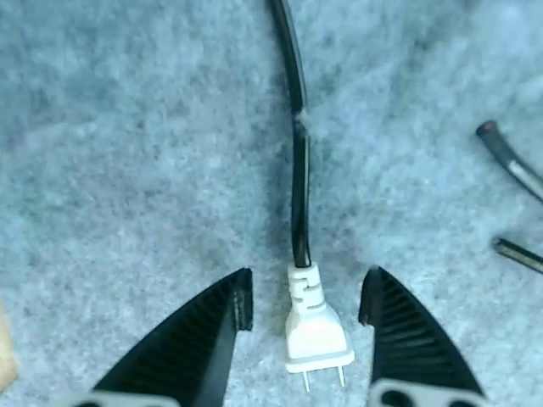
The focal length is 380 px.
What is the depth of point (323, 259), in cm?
13.2
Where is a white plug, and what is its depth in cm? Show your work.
Pixel: (319, 343)
Edges: (286, 327), (342, 327)
Span in the image = 342 − 286 = 56 px
True span ≈ 1.9 cm
Depth = focal length × true span / span in the image = 380 × 1.9 / 56 = 12.9 cm
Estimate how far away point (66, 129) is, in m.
0.106
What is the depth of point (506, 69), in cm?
11.3
